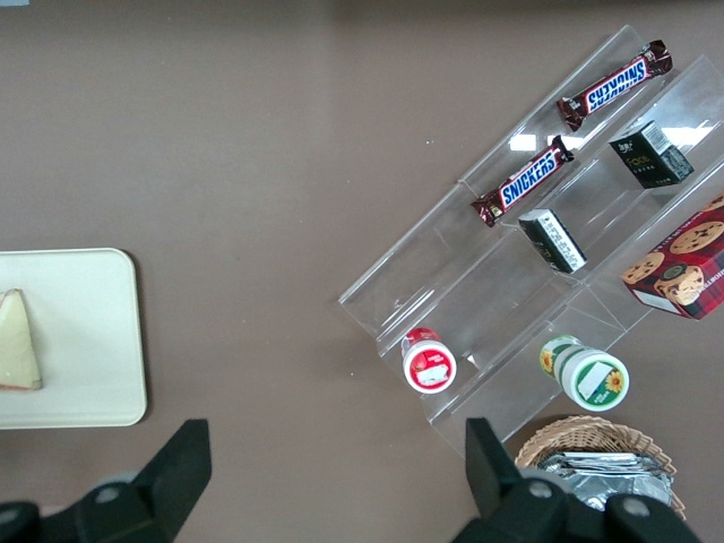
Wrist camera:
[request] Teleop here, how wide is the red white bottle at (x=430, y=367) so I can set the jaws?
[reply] 5.0 centimetres
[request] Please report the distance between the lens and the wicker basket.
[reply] 62.1 centimetres
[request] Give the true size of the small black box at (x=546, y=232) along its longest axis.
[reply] 7.7 centimetres
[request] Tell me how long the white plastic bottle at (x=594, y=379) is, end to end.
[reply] 8.3 centimetres
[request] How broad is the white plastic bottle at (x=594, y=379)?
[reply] 4.5 centimetres
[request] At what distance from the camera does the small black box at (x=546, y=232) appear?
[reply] 44.9 centimetres
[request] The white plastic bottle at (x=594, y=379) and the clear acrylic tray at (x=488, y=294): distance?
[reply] 24.3 centimetres
